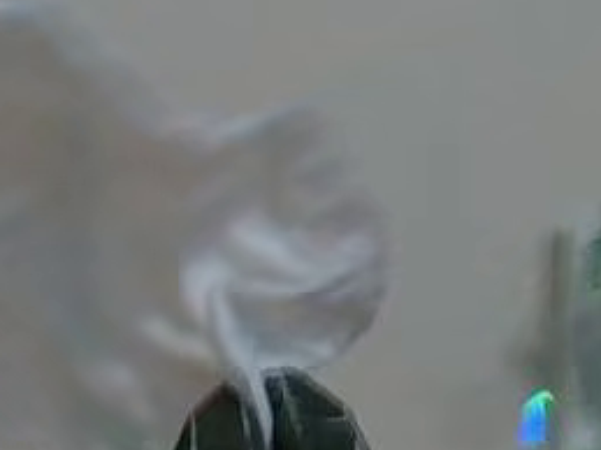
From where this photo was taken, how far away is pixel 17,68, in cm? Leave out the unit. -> 11.9
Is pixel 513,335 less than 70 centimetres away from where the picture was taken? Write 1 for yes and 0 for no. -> 1
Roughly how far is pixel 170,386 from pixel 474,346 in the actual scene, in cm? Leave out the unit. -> 20.2
